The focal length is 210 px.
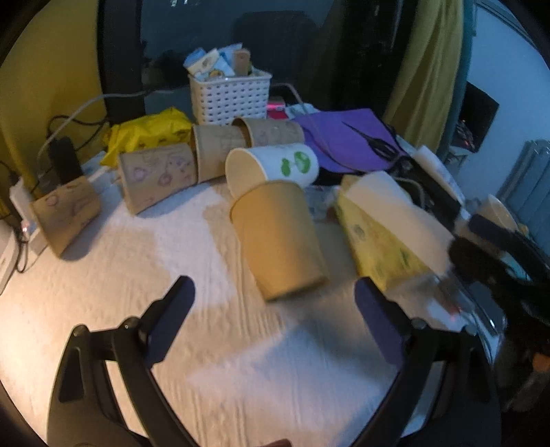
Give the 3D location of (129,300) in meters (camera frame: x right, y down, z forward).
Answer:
(-0.126, 0.069, 0.145)

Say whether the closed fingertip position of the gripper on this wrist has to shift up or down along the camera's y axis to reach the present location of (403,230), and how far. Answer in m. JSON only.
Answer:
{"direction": "up", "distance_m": 0.029}

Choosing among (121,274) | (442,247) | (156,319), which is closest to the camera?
(156,319)

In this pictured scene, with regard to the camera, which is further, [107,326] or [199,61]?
[199,61]

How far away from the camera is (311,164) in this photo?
21.7cm

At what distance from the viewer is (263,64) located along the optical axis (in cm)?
43.3

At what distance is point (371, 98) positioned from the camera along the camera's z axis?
70.0 cm

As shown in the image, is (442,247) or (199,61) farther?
(199,61)

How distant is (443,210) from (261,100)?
0.314 metres

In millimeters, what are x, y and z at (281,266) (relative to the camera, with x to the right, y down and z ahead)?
(5, 28, 135)

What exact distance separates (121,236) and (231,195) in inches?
5.37

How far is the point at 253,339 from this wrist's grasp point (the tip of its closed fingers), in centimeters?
5.8

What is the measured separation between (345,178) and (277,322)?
15.1cm

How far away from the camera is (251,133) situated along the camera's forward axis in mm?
217

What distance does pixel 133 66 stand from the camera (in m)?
0.207

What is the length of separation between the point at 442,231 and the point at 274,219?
13.7 centimetres

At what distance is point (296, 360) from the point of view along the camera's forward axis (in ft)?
0.442

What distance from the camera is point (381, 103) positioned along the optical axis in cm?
69.5

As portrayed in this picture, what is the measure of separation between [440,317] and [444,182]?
20.5 cm

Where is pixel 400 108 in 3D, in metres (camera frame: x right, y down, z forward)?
(0.525, -0.470, 0.653)

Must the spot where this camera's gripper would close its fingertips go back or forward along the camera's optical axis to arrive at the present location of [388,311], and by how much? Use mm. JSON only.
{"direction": "back", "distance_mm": 53}

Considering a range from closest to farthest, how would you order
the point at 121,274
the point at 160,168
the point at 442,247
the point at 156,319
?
1. the point at 156,319
2. the point at 442,247
3. the point at 121,274
4. the point at 160,168

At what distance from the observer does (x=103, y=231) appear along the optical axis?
0.605ft

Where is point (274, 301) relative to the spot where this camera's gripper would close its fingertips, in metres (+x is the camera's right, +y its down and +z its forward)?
(0.002, 0.030, 0.035)

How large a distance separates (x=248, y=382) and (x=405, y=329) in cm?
11.6

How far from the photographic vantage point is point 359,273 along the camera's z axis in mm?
185

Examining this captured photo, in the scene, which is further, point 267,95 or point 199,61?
point 267,95
